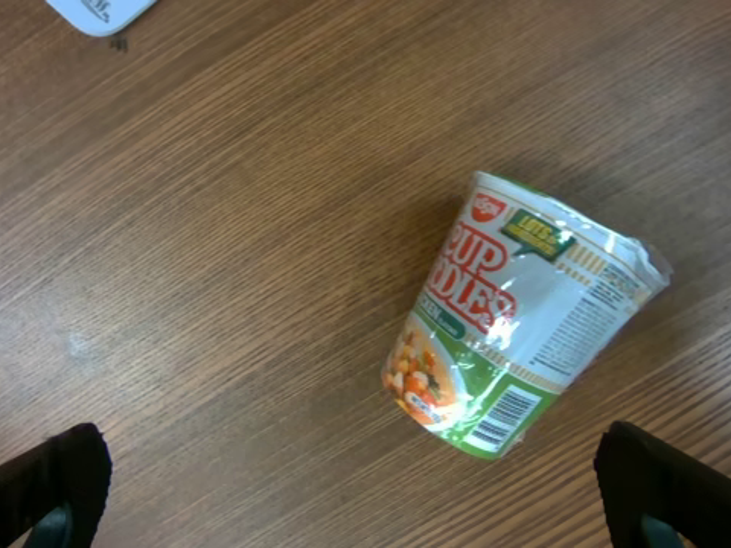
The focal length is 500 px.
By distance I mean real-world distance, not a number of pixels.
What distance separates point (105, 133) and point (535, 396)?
0.253 meters

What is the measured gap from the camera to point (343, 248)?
0.271 metres

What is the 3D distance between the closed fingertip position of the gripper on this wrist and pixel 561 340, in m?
0.123

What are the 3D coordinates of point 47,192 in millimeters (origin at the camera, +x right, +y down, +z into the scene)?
(-174, -45, 266)

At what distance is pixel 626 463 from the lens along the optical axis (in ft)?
0.282

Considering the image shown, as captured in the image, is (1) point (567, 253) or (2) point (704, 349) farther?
(2) point (704, 349)

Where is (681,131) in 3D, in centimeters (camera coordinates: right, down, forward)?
(17.4, -7.8, 27.3)

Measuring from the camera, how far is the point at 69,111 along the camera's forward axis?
0.264 m

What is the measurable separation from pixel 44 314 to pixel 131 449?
9.0cm

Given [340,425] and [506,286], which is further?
[340,425]

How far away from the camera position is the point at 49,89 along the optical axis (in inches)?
10.36

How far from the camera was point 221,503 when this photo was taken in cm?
27.7

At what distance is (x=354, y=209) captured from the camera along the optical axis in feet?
0.887

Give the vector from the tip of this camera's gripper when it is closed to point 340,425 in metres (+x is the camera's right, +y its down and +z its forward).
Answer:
(-0.012, 0.051, 0.181)

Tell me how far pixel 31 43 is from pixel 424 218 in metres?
0.233

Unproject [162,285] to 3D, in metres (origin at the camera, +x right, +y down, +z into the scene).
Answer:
(-0.112, 0.006, 0.270)

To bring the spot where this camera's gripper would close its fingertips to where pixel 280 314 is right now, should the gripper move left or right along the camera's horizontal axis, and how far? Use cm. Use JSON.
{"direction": "left", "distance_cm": 4.4}

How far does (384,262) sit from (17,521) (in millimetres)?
216

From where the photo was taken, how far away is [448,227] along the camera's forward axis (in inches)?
10.71

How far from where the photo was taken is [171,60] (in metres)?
0.264

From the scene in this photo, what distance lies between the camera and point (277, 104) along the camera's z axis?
267 millimetres

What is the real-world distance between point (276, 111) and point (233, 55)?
38 millimetres

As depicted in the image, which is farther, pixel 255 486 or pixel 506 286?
pixel 255 486

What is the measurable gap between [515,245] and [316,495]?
0.183 meters

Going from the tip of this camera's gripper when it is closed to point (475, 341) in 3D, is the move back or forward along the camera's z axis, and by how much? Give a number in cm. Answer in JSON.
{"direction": "forward", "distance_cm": 10.1}
